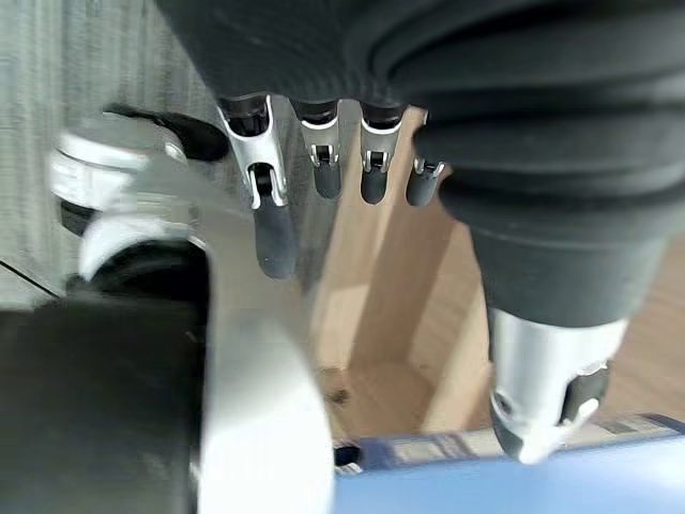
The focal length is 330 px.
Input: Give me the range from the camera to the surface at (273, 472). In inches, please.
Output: Approximately 4.7 inches.
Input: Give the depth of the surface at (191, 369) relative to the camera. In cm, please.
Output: Its depth is about 11.9 centimeters.
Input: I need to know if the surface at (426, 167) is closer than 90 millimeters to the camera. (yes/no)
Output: no
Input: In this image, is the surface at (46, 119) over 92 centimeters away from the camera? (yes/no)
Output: no
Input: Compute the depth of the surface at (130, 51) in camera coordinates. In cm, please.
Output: Looks like 50.9 centimeters.
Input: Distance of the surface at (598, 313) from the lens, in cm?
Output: 5.8 centimeters or so.
